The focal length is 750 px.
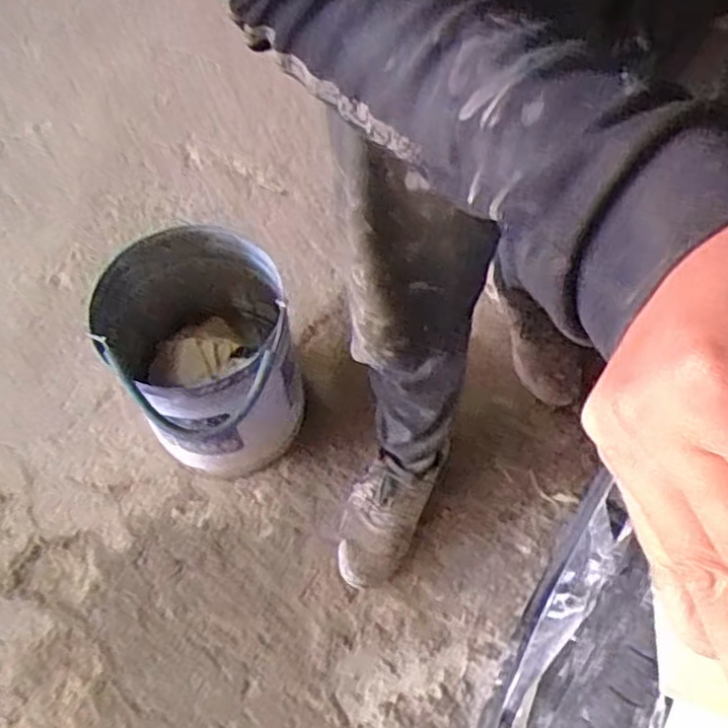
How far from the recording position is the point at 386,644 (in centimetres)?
115.3

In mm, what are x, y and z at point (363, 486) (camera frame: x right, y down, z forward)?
(-1, 194, 1186)

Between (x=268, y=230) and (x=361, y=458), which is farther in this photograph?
(x=268, y=230)

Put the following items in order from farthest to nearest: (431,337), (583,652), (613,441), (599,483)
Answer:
(599,483) → (431,337) → (583,652) → (613,441)

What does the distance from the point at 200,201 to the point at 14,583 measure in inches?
33.44

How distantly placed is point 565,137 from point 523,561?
1030 mm

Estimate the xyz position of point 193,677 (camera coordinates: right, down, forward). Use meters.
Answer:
(-0.262, 0.481, 1.142)

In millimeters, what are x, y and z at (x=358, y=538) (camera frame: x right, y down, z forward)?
(-9, 270, 1153)

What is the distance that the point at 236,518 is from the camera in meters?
1.254

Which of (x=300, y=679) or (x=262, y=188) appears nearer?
(x=300, y=679)

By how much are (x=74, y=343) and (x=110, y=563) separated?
0.456 m

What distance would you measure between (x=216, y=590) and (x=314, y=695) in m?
0.227

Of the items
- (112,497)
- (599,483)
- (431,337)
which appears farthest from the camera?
(112,497)

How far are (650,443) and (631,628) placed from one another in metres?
0.361

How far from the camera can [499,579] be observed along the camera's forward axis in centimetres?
118.8

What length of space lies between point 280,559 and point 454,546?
0.934 feet

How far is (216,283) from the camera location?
1.203m

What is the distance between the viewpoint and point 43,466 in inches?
52.27

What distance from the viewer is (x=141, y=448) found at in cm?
132.5

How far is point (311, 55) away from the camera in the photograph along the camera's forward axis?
13.41 inches

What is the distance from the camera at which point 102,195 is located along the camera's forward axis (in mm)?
1616

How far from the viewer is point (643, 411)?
196 mm

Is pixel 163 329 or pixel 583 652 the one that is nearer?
pixel 583 652
